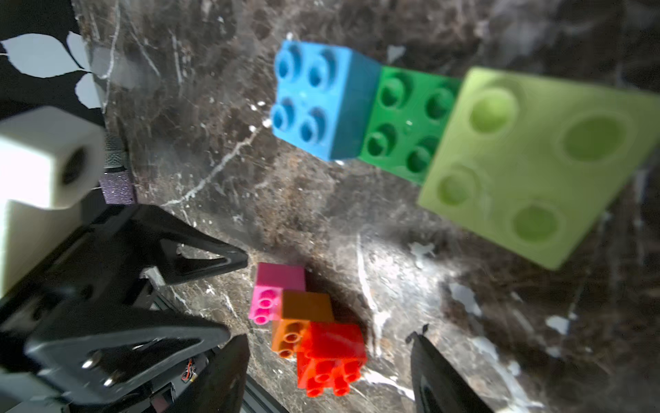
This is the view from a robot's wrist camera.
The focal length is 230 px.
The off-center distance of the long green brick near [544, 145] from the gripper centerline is 4 centimetres right.
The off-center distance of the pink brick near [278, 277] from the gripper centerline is 3 centimetres left.
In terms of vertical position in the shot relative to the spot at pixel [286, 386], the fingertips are further up.
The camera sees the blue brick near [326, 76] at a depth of 7 centimetres.
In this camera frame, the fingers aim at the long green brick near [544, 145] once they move up.
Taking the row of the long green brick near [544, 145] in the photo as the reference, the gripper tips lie below it.
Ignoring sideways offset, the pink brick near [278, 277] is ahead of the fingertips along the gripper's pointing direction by 6 centimetres.
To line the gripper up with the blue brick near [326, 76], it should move 0 centimetres left and 9 centimetres up.
